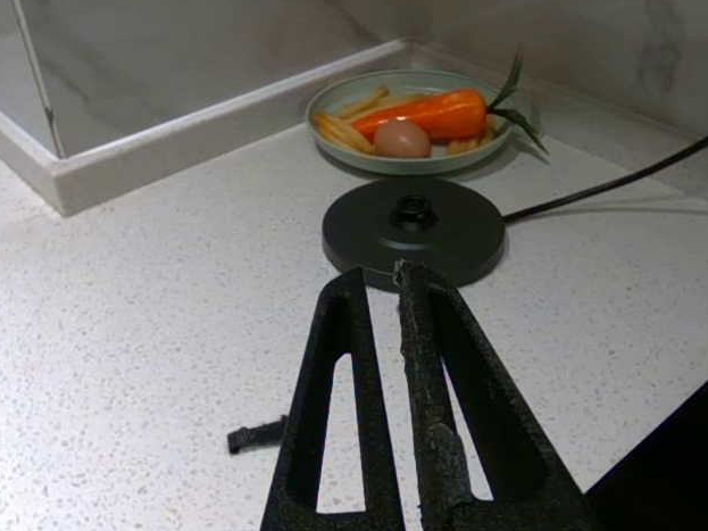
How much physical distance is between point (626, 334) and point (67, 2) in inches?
17.81

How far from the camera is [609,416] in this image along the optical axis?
411 millimetres

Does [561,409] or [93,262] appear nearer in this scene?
[561,409]

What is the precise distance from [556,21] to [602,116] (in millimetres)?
92

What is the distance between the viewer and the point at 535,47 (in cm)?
68.3

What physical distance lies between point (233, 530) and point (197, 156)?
1.263 ft

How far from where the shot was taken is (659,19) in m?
0.585

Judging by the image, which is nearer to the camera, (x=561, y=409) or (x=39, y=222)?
(x=561, y=409)

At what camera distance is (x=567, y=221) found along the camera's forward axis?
0.567m

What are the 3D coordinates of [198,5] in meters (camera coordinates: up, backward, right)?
(0.213, -0.615, -0.129)

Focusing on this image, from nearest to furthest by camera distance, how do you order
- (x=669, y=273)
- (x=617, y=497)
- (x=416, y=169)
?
1. (x=617, y=497)
2. (x=669, y=273)
3. (x=416, y=169)

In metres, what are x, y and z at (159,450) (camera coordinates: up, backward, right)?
(-0.102, -0.399, -0.108)

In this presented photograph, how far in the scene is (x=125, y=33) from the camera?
58.2cm

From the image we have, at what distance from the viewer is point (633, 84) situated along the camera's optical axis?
0.624 metres

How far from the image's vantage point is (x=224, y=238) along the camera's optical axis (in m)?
0.566

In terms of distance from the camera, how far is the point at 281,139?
69.7 cm

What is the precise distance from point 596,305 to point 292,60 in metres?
0.377

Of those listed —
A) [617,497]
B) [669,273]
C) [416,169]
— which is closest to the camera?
[617,497]

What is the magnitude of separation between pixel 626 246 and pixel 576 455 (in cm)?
20.5

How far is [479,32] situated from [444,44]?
4.9 centimetres

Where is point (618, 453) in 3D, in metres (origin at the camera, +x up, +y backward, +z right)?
(-0.100, -0.391, 0.141)

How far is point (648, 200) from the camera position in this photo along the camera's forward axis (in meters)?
0.588

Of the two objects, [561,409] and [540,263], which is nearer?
[561,409]
